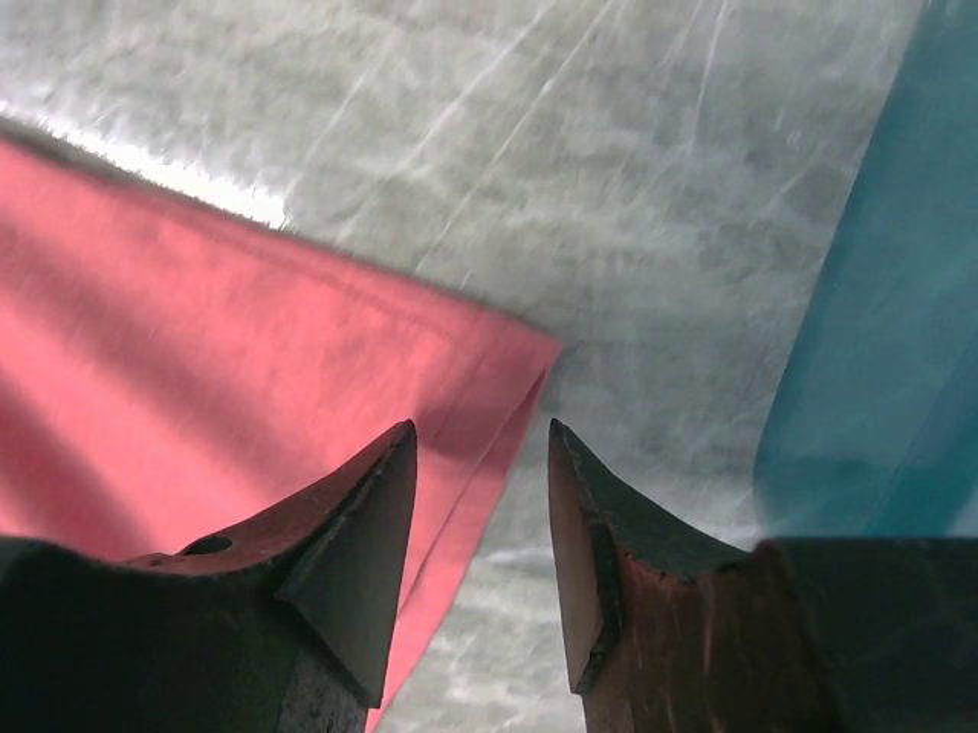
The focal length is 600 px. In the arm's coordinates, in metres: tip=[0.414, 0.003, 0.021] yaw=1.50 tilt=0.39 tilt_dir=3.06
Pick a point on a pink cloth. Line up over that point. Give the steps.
Pink cloth: at (199, 306)
Where the gripper would land: (480, 421)
Offset right in the picture ≈ -0.065 m
Offset up in the picture ≈ 0.032 m
Picture right, in the arm's axes = (cos(yaw), sin(yaw)) = (cos(1.50), sin(1.50)) = (0.071, 0.997)
Picture up, in the arm's axes = (-sin(yaw), cos(yaw)) = (-0.997, 0.071)
Move = offset right × picture right + offset up × picture up = -0.065 × (0.071, 0.997) + 0.032 × (-0.997, 0.071) = (-0.037, -0.063) m
Target = tip + move = (0.414, 0.003) + (-0.037, -0.063) = (0.377, -0.060) m
Length of the move = √((-0.037)² + (-0.063)²) = 0.073 m
Lined up to begin with (within 0.02 m)? 0.073 ≥ 0.02, so no
